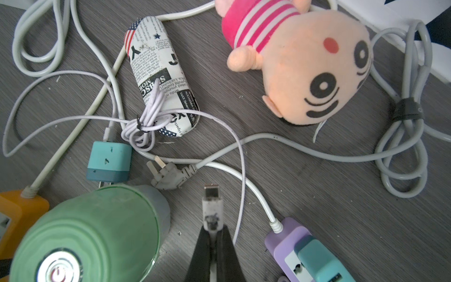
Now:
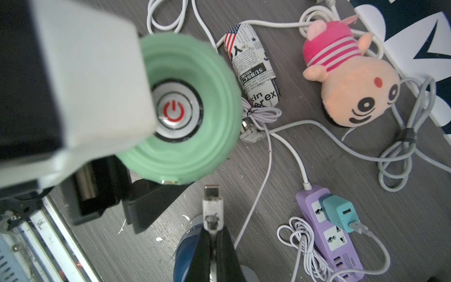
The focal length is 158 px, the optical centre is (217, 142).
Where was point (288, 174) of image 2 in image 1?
[247, 211]
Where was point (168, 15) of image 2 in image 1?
[46, 40]
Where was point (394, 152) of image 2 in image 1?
[395, 139]
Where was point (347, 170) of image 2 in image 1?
[334, 182]
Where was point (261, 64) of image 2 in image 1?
[164, 70]
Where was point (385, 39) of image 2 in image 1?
out of view
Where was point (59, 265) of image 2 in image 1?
out of view
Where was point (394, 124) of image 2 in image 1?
[384, 97]
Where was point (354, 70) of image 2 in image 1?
[290, 38]
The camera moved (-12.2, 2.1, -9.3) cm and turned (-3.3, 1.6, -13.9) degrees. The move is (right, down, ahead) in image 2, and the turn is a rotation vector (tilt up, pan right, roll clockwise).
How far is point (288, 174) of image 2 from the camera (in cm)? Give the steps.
Match in image 1: (247, 211)
Lens distortion: small, but non-square pixels can throw off triangulation
Estimated depth ≈ 30.1 cm
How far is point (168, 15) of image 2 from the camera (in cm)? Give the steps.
Match in image 1: (46, 40)
Lens distortion: small, but non-square pixels can throw off triangulation
Estimated depth ≈ 30.9 cm
